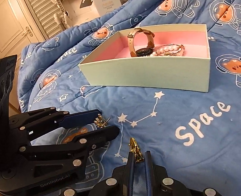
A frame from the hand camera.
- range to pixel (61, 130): 188 mm
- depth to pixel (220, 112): 118 mm
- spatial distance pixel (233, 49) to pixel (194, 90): 162 mm
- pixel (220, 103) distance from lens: 125 mm
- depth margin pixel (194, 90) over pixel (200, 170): 64 mm
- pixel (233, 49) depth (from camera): 191 mm
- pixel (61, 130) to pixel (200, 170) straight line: 186 mm
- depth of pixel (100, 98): 208 mm
